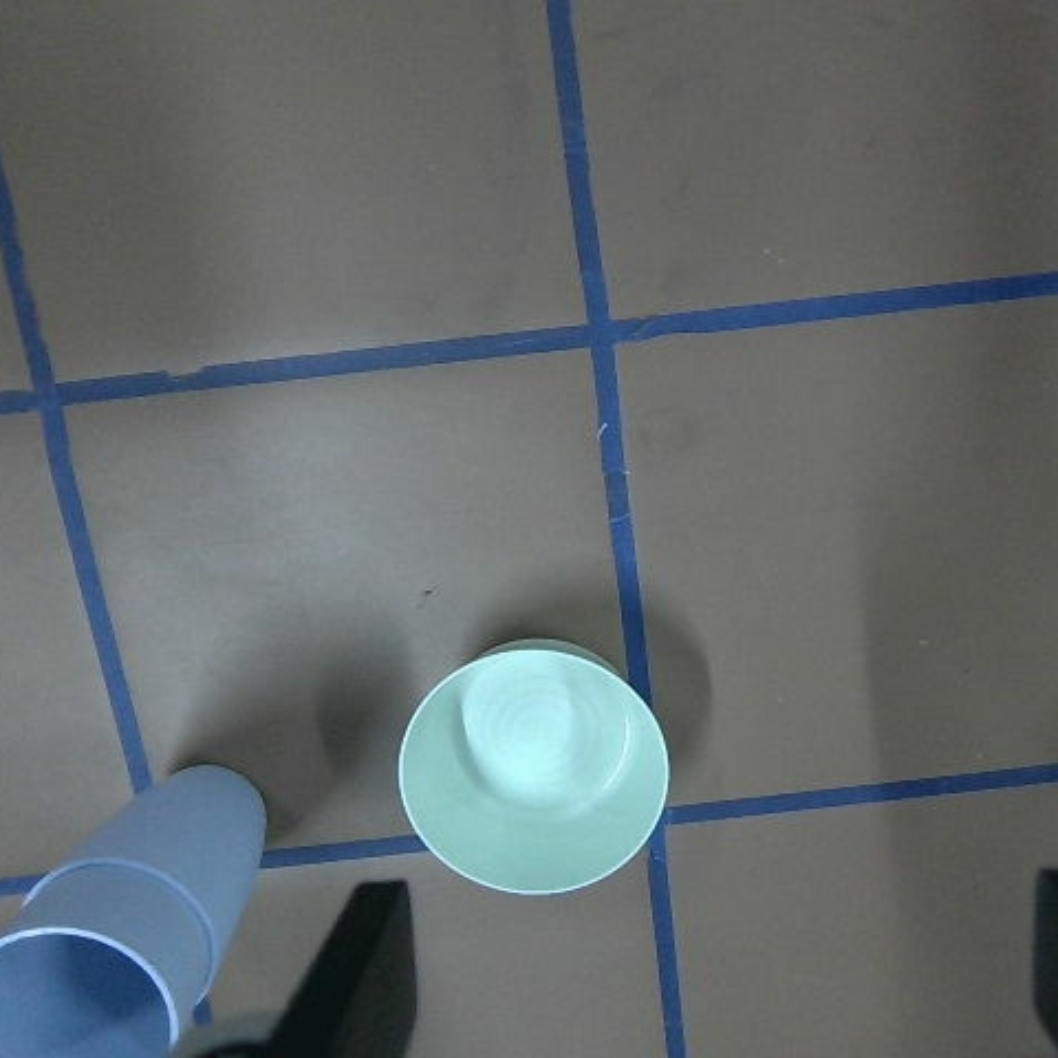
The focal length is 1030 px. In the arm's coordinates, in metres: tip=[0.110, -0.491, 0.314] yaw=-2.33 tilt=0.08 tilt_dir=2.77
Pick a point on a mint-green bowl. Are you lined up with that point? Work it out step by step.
Mint-green bowl: at (532, 761)
Spot straight below the gripper: (647, 527)
Error right in the image ≈ -0.059 m
Error up in the image ≈ -0.114 m
Image right, in the arm's axes = (cos(yaw), sin(yaw)) = (cos(-2.33), sin(-2.33)) = (-0.688, -0.725)
Image up, in the arm's axes = (-sin(yaw), cos(yaw)) = (0.725, -0.688)
Move = error right × image right + error up × image up = -0.059 × (-0.688, -0.725) + (-0.114) × (0.725, -0.688) = (-0.042, 0.121) m
Target = tip + move = (0.110, -0.491) + (-0.042, 0.121) = (0.068, -0.370) m
Length of the move = √((-0.042)² + 0.121²) = 0.128 m
Lined up (within 0.02 m)? 0.128 ≥ 0.02, so no
